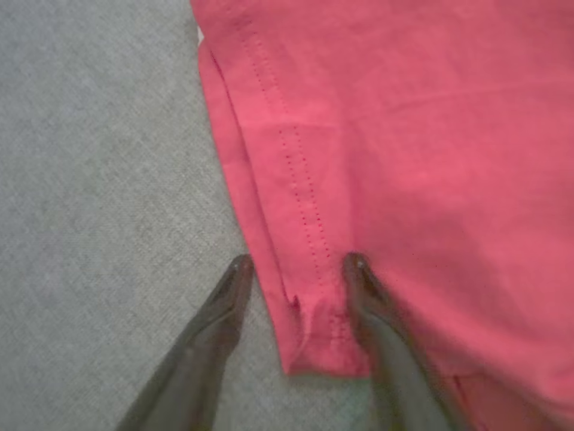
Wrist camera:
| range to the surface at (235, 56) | 0.11 meters |
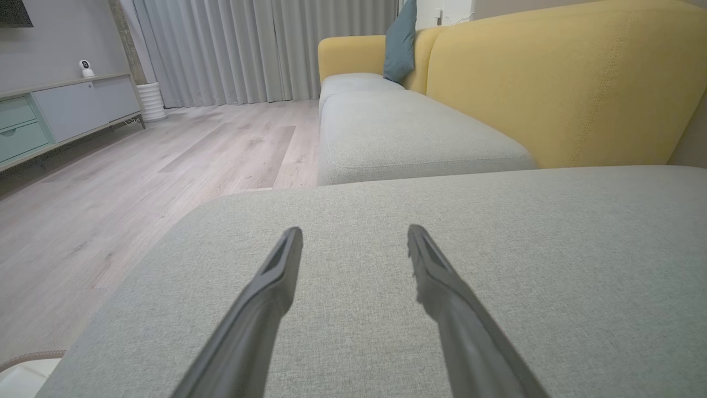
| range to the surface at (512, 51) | 0.81 meters |
